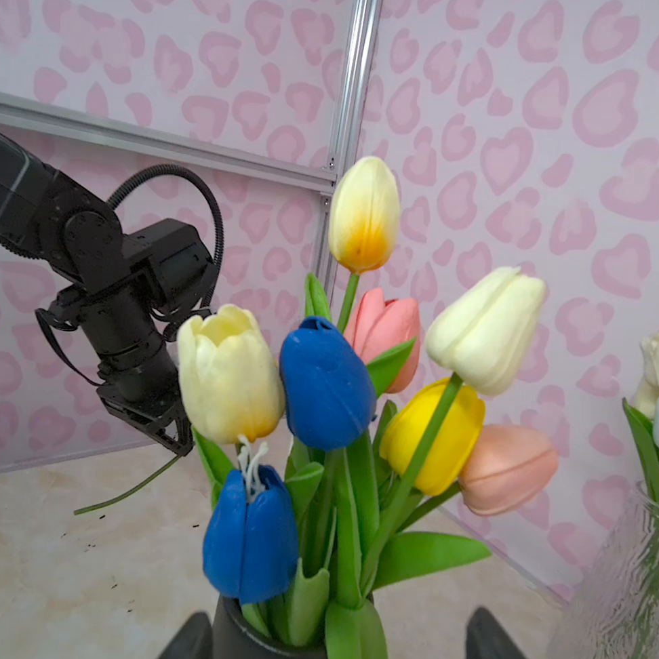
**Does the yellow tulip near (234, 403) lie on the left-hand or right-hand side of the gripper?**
Left.

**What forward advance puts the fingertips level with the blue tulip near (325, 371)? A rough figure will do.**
Around 3 inches.

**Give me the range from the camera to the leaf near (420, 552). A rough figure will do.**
Around 8 inches.

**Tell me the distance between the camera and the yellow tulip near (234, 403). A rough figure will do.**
Around 6 inches.

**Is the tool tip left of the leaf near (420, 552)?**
Yep.

